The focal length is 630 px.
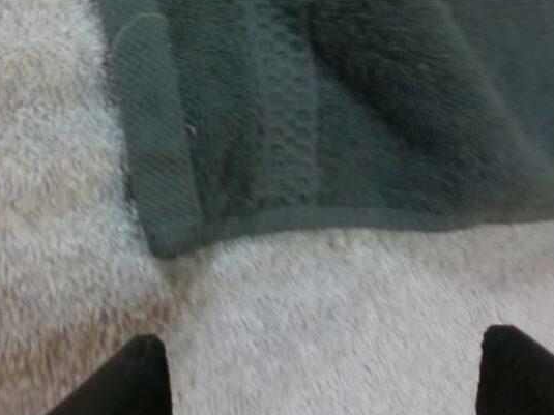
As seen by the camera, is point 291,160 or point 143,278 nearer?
point 143,278

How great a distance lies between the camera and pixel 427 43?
0.703 feet

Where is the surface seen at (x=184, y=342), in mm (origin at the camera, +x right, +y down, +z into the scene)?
(-29, 43, 202)

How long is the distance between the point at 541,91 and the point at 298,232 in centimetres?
14.0

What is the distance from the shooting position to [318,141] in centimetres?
22.2

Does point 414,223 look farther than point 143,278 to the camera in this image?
Yes

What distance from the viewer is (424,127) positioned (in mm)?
225

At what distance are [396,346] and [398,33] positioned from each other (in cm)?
11.7

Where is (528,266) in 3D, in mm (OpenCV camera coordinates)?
(113, 27, 281)

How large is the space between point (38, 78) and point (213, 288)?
3.24 inches

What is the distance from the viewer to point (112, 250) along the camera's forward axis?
0.631ft

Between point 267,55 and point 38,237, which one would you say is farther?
point 267,55

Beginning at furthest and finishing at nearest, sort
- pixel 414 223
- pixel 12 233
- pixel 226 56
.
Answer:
pixel 414 223 → pixel 226 56 → pixel 12 233

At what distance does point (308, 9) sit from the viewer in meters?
0.210

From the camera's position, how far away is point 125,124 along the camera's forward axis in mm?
194

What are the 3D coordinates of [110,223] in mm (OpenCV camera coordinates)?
(-50, 5, 193)

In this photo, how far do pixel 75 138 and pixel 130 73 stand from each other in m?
0.026

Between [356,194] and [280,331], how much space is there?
5.7cm

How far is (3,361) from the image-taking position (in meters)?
0.176

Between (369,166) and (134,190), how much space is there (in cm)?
8.6

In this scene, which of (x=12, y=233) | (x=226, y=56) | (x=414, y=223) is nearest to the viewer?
(x=12, y=233)

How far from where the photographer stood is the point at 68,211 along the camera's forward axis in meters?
0.187

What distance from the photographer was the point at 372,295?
23.8 cm
